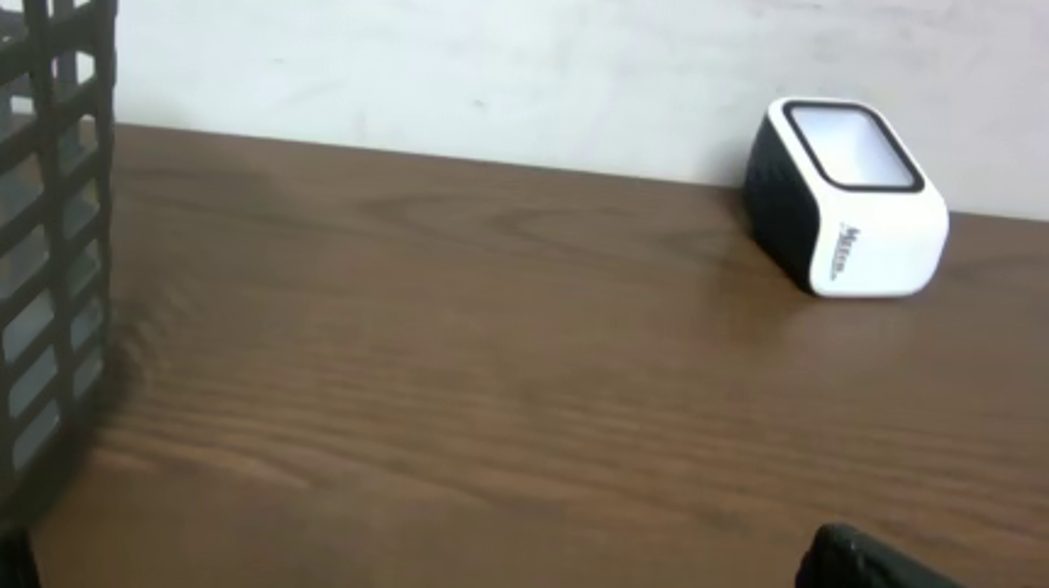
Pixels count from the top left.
Hooking the white scanner and towing it leftward across the picture would take it which way, away from the centre or toward the centre?
toward the centre

Is the white scanner lost if only the right half of the frame is kept?
no

